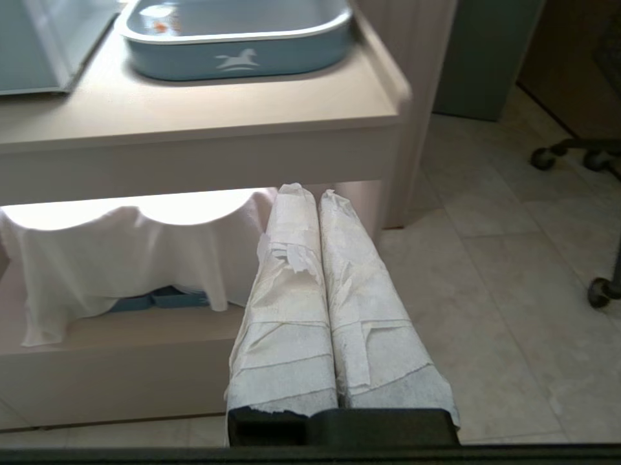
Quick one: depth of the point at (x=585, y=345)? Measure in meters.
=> 1.324 meters.
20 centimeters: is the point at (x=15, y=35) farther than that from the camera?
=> Yes.
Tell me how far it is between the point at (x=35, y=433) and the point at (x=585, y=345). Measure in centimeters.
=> Around 159.3 centimeters.
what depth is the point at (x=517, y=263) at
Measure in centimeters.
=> Somewhere near 152.3 centimeters.
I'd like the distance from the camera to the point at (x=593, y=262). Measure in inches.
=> About 60.7 inches from the camera.
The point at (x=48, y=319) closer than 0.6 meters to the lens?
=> No.
